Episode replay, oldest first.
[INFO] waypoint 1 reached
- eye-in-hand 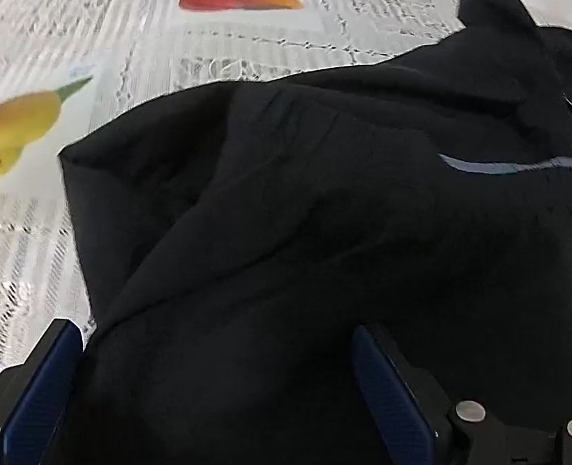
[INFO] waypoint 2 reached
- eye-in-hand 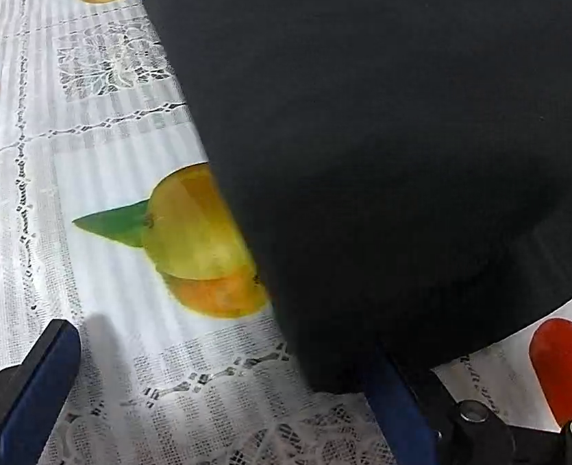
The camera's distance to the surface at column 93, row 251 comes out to 14 centimeters.
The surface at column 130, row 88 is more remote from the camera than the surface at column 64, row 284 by 6 centimeters.
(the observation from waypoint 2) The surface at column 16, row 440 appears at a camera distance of 6 centimeters.
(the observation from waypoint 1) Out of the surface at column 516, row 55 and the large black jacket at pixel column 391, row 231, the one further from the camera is the surface at column 516, row 55.
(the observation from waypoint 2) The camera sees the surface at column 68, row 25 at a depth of 22 centimeters.
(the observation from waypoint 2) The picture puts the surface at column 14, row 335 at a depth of 11 centimeters.
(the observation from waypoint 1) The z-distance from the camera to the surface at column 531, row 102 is 20 centimeters.
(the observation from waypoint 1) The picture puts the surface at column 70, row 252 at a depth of 14 centimeters.
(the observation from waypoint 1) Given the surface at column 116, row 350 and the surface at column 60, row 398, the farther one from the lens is the surface at column 116, row 350.
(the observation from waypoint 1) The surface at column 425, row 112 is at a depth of 18 centimeters.
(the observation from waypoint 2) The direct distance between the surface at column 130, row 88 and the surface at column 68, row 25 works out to 9 centimeters.
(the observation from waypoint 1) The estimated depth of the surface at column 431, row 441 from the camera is 7 centimeters.
